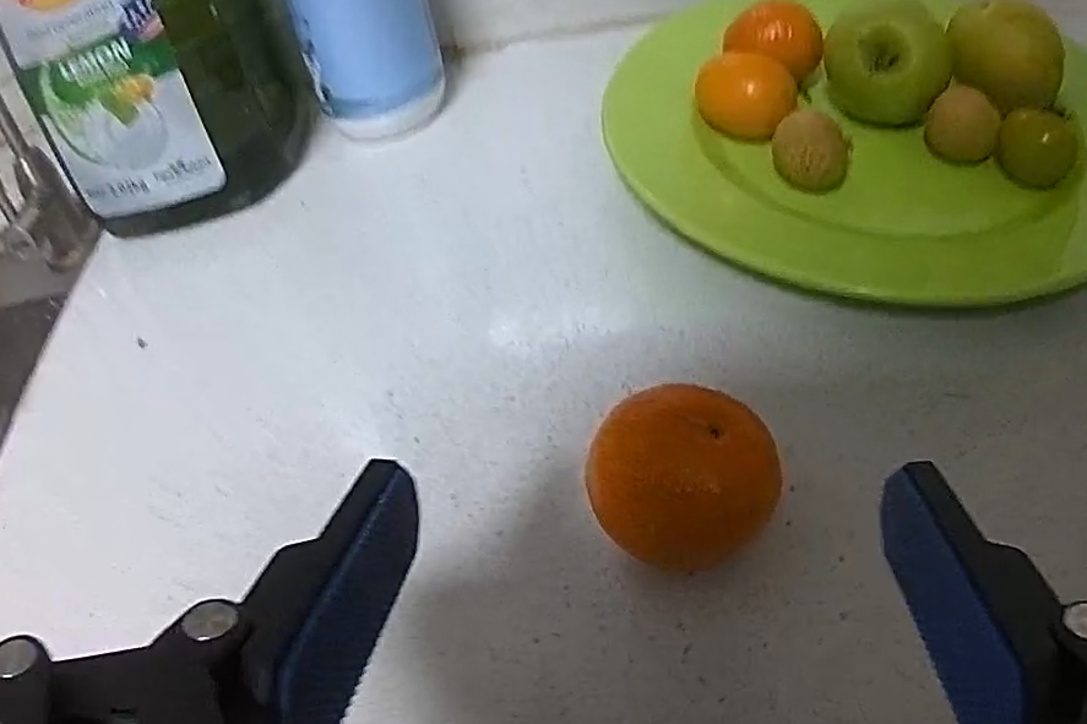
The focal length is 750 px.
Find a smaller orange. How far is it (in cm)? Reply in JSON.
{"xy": [743, 91], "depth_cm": 26.5}
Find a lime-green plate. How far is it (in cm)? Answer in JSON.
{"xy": [913, 229], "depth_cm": 23.6}
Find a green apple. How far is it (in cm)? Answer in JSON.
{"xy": [886, 52], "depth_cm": 25.9}
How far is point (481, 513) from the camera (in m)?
0.182
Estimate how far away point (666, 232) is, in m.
0.255
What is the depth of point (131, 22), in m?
0.219
